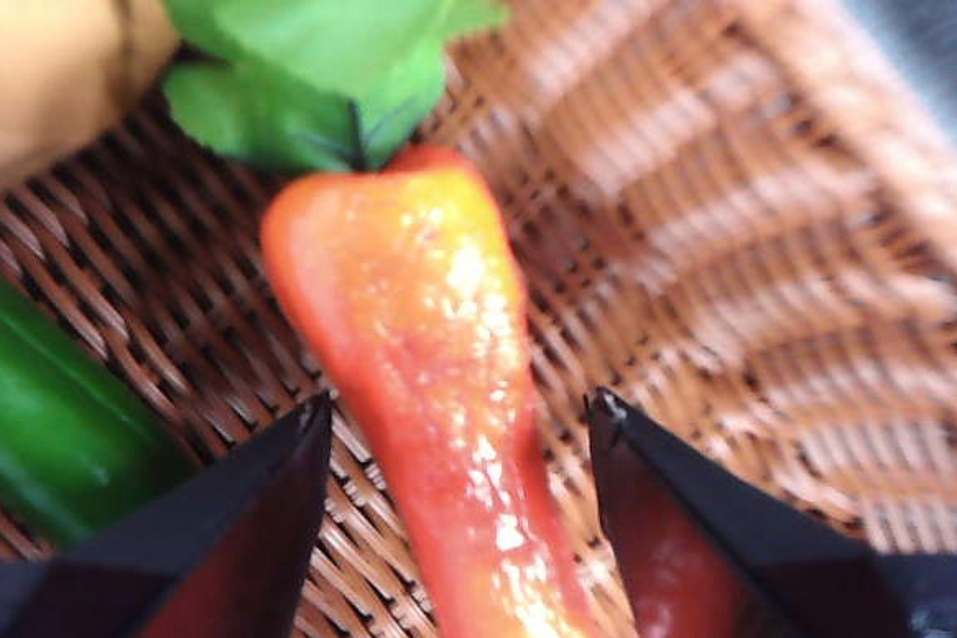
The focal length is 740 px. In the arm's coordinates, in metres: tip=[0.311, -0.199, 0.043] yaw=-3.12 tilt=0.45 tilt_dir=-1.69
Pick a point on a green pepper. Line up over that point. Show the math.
Green pepper: pixel (28, 415)
Going straight down, the gripper lands at: (462, 415)
Offset right in the picture ~ -0.070 m
Offset up in the picture ~ 0.002 m
Picture right, in the arm's axes = (cos(yaw), sin(yaw)) = (cos(-3.12), sin(-3.12)) = (-1.000, -0.022)
Picture up, in the arm's axes = (-sin(yaw), cos(yaw)) = (0.022, -1.000)
Move = offset right * picture right + offset up * picture up = -0.070 * (-1.000, -0.022) + 0.002 * (0.022, -1.000) = (0.070, 0.000) m
Goal = tip + move = (0.311, -0.199) + (0.070, 0.000) = (0.381, -0.199) m
Distance to move = sqrt(0.070**2 + 0.000**2) = 0.070 m
Lined up to begin with (within 0.02 m)? 0.070 >= 0.02, so no
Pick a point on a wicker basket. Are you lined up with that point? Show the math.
Wicker basket: pixel (740, 212)
Going straight down, the gripper lands at: (462, 415)
Offset right in the picture ~ 0.051 m
Offset up in the picture ~ 0.036 m
Picture right, in the arm's axes = (cos(yaw), sin(yaw)) = (cos(-3.12), sin(-3.12)) = (-1.000, -0.022)
Picture up, in the arm's axes = (-sin(yaw), cos(yaw)) = (0.022, -1.000)
Move = offset right * picture right + offset up * picture up = 0.051 * (-1.000, -0.022) + 0.036 * (0.022, -1.000) = (-0.050, -0.037) m
Goal = tip + move = (0.311, -0.199) + (-0.050, -0.037) = (0.261, -0.236) m
Distance to move = sqrt((-0.050)**2 + (-0.037)**2) = 0.062 m
Lined up (within 0.02 m)? 0.062 >= 0.02, so no
